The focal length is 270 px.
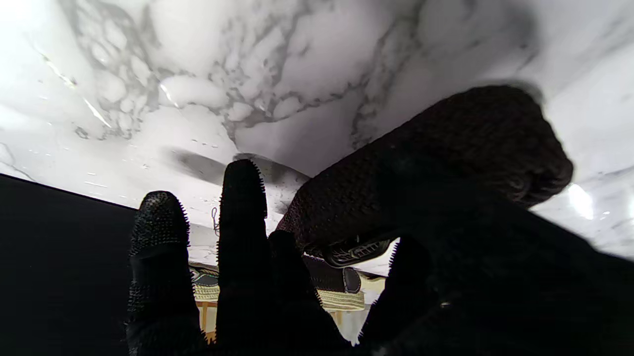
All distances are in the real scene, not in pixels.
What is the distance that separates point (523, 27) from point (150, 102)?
0.388ft

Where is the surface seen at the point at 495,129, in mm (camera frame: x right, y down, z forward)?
(58, -16, 85)

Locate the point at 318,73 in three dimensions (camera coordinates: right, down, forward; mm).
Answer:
(3, -34, 86)

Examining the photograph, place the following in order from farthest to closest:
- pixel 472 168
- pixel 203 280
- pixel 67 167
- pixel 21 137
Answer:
1. pixel 203 280
2. pixel 67 167
3. pixel 21 137
4. pixel 472 168

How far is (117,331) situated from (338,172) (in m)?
0.15

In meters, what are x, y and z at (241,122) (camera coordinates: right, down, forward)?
(-0.027, -0.023, 0.106)

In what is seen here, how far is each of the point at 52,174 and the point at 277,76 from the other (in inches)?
5.42

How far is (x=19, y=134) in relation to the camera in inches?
4.38

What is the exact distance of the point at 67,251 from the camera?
0.468 feet

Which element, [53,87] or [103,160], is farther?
[103,160]

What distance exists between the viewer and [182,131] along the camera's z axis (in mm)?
111

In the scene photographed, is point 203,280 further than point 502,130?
Yes

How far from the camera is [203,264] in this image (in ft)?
1.06

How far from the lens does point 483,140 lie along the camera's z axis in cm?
8.5

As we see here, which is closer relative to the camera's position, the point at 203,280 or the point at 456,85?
the point at 456,85

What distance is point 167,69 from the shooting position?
0.08m

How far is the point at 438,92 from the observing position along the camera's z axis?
9.3 cm

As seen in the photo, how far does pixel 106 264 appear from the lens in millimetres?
155

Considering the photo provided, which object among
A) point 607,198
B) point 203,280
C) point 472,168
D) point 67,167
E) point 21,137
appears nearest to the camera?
point 472,168

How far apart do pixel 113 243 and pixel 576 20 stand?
0.22 meters

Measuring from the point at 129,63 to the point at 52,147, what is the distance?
7.3 centimetres

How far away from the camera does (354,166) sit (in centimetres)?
12.0

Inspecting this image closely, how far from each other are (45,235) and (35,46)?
10.7 centimetres
